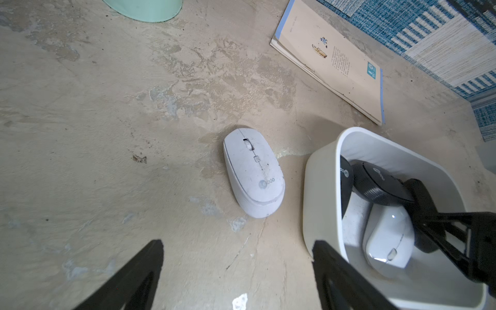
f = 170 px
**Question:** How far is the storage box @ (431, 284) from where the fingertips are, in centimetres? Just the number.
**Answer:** 31.1

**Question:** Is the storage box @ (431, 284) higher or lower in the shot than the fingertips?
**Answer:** lower

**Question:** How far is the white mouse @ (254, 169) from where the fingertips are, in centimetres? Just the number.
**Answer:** 9.5

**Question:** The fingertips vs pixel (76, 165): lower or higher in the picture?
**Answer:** lower

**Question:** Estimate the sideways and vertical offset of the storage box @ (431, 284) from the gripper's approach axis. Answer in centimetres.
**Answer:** right 25.4 / down 16.5

